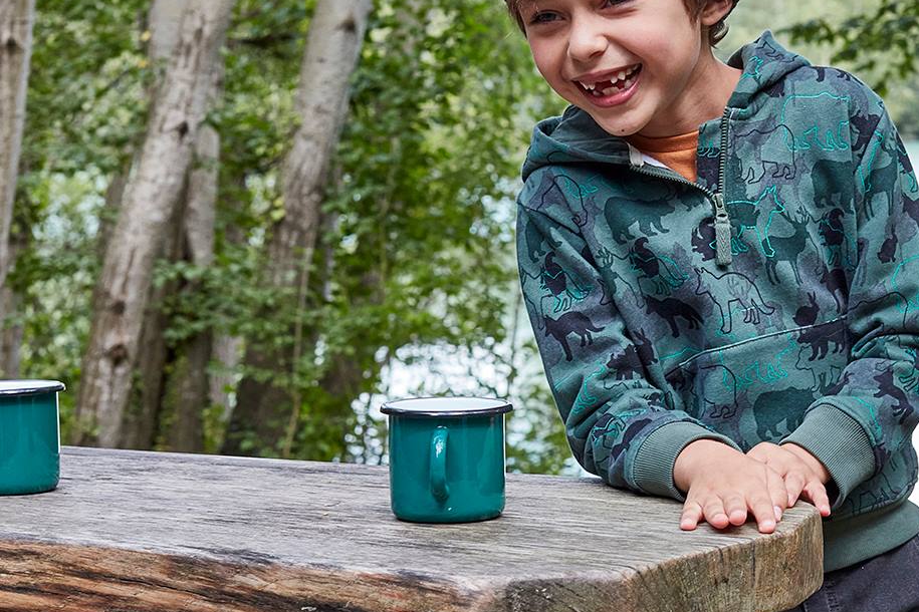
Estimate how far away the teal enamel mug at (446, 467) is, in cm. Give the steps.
Edges: (381, 409), (512, 409)
Real size ≈ 11.9 cm
Size in the image = 512 - 381 = 131 px
Focal length ≈ 1920 px
Depth = focal length · real size / size in the image = 1920 · 11.9 / 131 = 174.4 cm
